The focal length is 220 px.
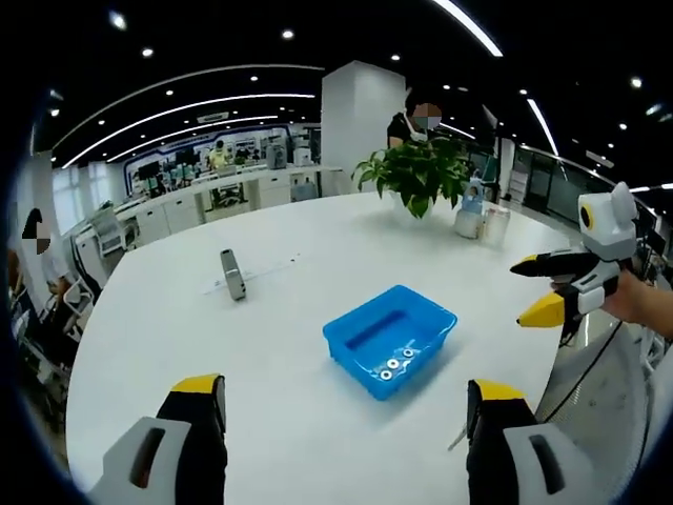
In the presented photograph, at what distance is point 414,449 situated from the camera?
0.183m

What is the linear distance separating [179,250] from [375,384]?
2.482ft

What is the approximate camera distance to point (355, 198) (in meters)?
1.119

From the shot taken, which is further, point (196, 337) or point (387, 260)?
point (387, 260)

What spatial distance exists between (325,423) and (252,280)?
35.4cm

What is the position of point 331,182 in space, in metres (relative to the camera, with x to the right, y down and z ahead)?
(-0.237, -1.378, 3.289)

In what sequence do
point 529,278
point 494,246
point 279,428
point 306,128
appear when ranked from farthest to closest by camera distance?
1. point 306,128
2. point 494,246
3. point 529,278
4. point 279,428

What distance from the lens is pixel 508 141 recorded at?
3574 millimetres

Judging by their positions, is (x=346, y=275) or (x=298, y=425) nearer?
(x=298, y=425)

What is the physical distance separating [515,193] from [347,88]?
14.529 ft

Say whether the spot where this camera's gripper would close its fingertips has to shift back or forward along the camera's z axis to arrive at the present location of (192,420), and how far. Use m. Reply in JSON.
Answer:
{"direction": "back", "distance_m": 0.060}

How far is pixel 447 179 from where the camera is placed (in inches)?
23.25

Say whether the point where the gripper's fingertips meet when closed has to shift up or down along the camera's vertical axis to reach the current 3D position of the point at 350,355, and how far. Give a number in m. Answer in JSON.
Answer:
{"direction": "down", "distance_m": 0.042}

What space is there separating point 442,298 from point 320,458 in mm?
366

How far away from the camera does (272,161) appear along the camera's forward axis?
273.3cm

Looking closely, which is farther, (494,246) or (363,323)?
(494,246)

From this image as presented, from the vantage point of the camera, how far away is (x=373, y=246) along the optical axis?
61.9cm

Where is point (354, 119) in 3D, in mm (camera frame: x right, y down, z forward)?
(107, -1992, 2431)

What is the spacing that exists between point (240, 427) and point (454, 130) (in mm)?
6004

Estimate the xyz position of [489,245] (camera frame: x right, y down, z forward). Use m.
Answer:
(0.487, -0.082, 0.637)

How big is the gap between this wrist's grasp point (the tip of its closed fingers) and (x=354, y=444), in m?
0.162

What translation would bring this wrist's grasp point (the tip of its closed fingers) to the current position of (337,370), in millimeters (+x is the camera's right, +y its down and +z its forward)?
(-17, 83, 171)

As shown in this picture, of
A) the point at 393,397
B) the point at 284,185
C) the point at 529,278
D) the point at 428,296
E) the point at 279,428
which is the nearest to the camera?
the point at 279,428

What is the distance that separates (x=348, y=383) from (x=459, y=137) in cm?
592.1

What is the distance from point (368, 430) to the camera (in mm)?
210

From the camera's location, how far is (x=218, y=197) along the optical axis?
12.680 ft

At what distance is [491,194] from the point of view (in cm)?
167.3
